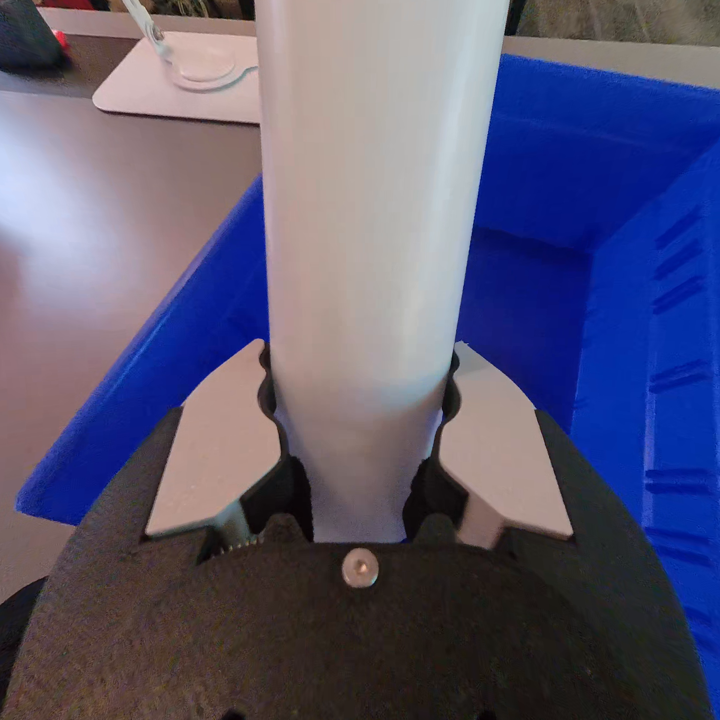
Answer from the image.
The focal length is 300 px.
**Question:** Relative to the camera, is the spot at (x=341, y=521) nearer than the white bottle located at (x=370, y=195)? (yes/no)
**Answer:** No

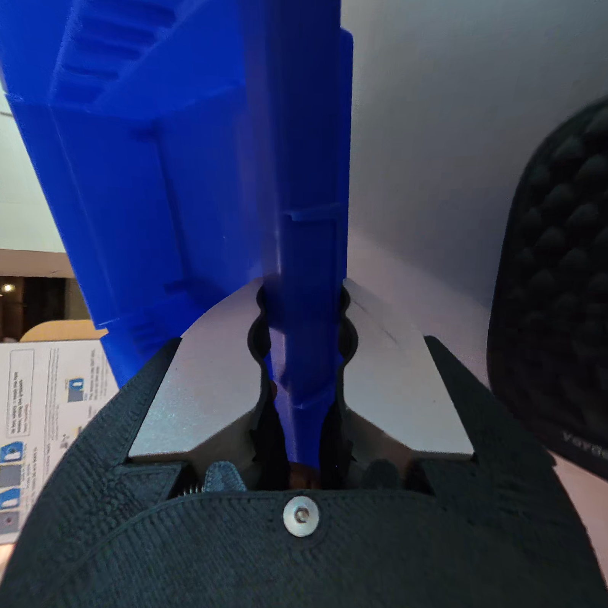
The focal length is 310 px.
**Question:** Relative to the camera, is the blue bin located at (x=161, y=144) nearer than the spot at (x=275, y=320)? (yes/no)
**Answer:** No

